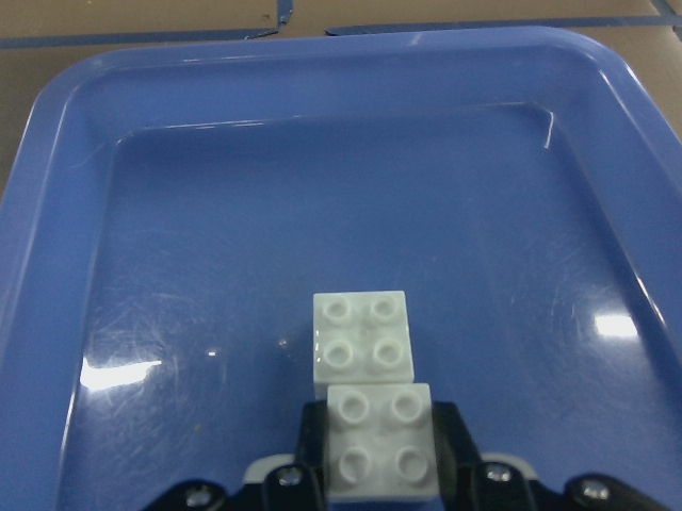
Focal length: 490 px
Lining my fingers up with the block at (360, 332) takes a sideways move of 0.006 m left.
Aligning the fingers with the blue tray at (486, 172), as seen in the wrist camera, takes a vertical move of 0.090 m up.
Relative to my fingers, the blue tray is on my right.
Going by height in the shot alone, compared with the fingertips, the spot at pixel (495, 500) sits lower.
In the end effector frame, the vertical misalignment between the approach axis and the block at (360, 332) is 0.033 m up.
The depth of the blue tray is 0.229 m.
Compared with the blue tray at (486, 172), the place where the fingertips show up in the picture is lower.
